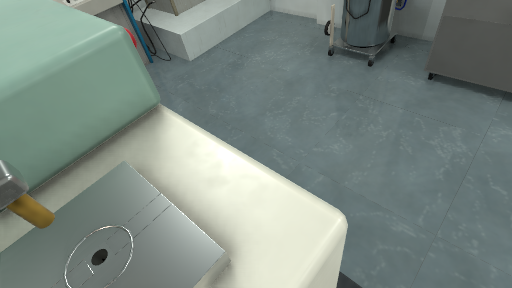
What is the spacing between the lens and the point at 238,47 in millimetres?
2943

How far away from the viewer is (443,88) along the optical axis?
203.8 cm

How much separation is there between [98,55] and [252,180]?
0.615ft

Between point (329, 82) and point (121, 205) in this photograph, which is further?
point (329, 82)

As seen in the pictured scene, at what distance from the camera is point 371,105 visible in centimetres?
203.3

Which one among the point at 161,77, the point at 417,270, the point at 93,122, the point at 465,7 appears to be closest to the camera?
the point at 93,122

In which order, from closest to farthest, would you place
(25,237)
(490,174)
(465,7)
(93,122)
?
(25,237)
(93,122)
(490,174)
(465,7)

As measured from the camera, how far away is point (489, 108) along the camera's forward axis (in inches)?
72.49

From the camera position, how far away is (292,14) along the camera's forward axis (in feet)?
10.793

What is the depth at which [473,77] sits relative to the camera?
1.882m

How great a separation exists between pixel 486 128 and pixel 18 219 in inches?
87.75

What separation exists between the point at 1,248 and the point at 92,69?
0.570ft

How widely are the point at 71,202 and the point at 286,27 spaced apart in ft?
10.466

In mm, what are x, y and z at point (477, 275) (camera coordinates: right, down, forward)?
(965, 573, 1210)

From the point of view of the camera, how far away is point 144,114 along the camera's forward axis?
33.2cm

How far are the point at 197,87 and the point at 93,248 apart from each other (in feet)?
8.046

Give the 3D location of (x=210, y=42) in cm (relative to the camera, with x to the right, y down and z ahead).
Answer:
(-48.9, -109.1, 298.4)

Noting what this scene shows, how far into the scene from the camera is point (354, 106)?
80.86 inches

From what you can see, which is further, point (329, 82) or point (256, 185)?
point (329, 82)

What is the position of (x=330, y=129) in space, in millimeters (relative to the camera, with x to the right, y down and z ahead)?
(519, -101, 1933)

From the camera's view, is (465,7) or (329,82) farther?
(329,82)

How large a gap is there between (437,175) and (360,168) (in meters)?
0.409

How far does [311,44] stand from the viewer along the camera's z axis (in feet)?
9.034
